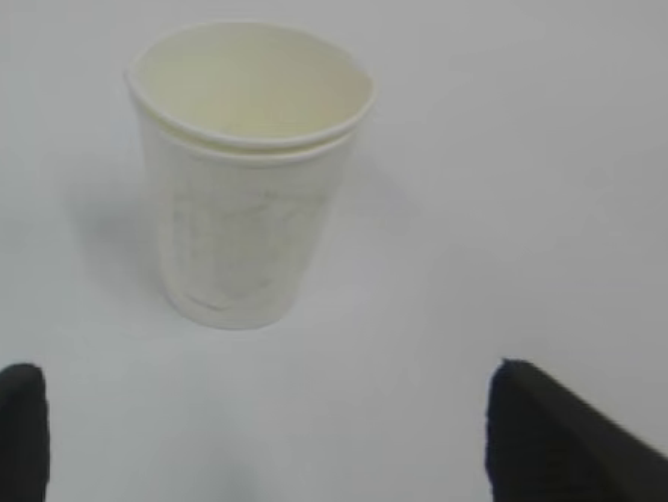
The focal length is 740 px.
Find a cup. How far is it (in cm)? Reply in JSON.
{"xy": [250, 109], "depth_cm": 25.1}
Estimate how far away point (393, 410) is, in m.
0.239
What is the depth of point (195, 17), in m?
0.434
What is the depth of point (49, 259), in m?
0.277
